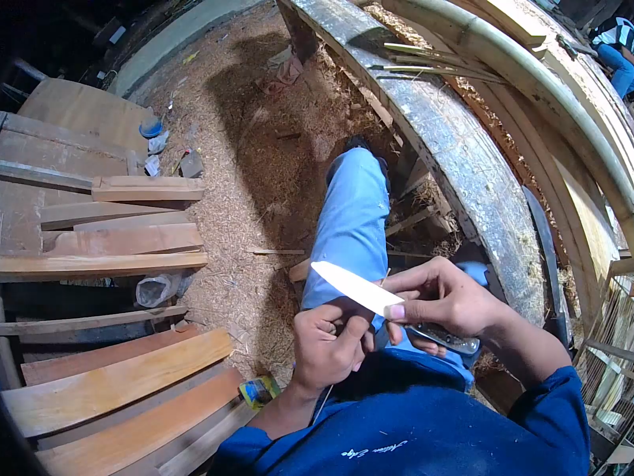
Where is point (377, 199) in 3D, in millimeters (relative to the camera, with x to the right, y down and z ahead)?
(107, -69, 421)

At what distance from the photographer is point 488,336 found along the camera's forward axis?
0.661 ft

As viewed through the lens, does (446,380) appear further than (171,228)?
No

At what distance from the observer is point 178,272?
915mm

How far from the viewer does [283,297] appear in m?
0.908

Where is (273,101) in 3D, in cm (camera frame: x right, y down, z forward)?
(-24.0, -70.0, 110.7)

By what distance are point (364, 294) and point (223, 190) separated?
0.990 meters

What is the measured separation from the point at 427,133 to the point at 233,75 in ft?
4.801

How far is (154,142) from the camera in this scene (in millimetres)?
1250

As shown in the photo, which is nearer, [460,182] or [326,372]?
[326,372]

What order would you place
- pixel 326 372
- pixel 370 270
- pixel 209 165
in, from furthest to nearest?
pixel 209 165
pixel 370 270
pixel 326 372

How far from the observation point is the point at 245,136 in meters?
1.098

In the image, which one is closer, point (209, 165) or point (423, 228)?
point (423, 228)

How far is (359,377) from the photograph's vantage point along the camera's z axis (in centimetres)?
33.6

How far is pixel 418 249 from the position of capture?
80.2 centimetres

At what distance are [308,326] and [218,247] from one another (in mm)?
862

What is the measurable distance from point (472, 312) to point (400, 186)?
69.6 centimetres

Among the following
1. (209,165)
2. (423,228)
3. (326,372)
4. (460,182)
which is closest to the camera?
(326,372)

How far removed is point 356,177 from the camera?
16.27 inches

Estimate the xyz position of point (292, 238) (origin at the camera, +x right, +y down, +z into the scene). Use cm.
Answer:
(-9.4, 0.3, 93.6)

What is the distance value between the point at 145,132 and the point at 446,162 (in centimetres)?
198.8

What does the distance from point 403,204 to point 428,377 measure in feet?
1.910

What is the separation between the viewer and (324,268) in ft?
0.744
